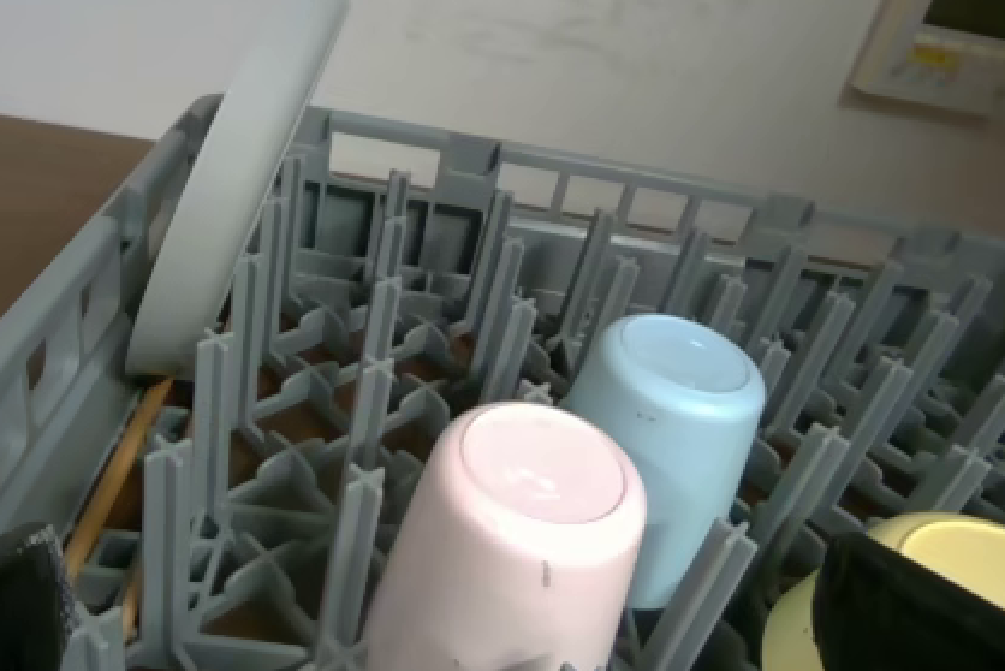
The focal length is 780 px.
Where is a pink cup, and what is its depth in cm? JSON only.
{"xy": [501, 595], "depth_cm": 18.6}
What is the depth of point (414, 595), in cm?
20.3
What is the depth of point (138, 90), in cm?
58.7
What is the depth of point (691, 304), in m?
0.463
